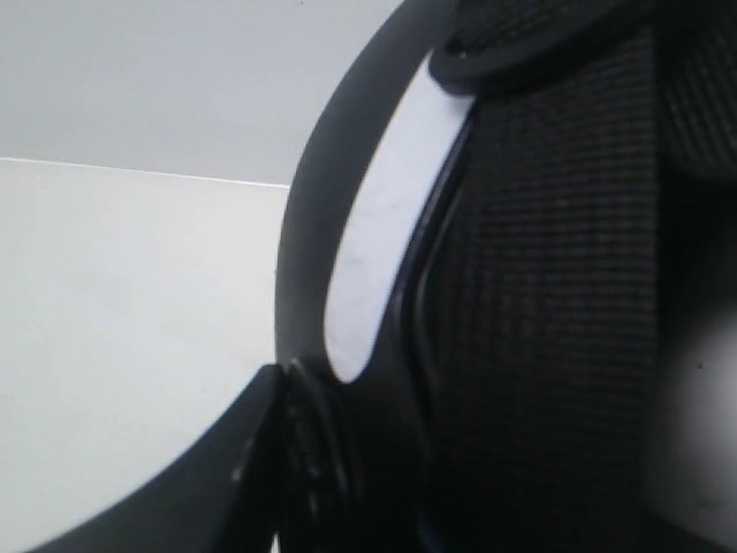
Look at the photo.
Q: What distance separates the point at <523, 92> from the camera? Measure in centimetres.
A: 8.2 centimetres
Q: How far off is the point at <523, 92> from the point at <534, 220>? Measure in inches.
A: 0.8 inches
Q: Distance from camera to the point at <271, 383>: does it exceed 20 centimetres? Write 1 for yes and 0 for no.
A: 0
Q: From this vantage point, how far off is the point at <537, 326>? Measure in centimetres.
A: 7.2 centimetres
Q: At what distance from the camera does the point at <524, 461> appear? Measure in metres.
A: 0.068 metres
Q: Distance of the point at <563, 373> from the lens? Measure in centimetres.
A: 6.8 centimetres
